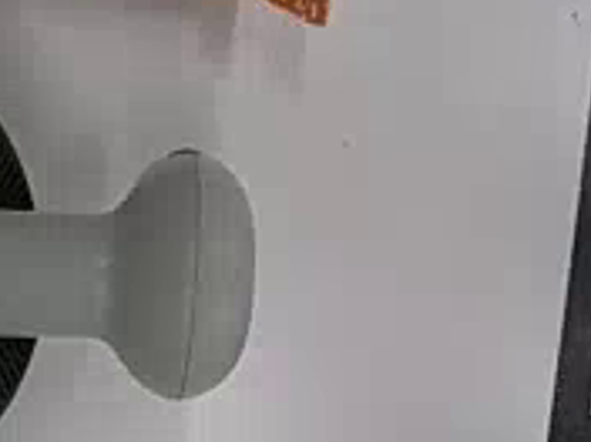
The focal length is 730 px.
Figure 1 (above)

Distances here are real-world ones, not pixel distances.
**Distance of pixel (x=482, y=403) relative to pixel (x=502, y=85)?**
Looks like 0.187 m.

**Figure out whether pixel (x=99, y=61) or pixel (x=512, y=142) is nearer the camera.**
Pretty sure it's pixel (x=99, y=61).

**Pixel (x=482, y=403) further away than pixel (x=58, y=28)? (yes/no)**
yes

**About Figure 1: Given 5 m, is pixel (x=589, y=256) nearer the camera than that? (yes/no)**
yes

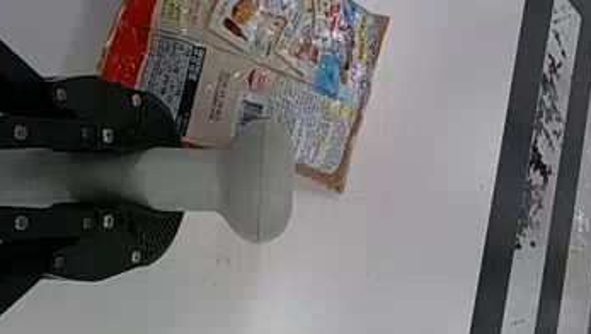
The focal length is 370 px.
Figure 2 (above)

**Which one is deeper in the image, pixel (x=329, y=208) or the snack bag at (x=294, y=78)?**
It's pixel (x=329, y=208).

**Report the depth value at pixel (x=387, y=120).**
Around 0.402 m.

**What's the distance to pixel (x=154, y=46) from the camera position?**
It's about 0.237 m away.

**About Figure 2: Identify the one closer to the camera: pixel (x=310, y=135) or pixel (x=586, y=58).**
Pixel (x=310, y=135) sits closer.

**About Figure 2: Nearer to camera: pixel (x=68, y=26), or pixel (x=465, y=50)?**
Pixel (x=68, y=26), I think.

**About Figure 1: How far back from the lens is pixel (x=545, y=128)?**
It's about 0.461 m away.

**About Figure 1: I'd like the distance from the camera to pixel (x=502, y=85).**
Around 0.426 m.

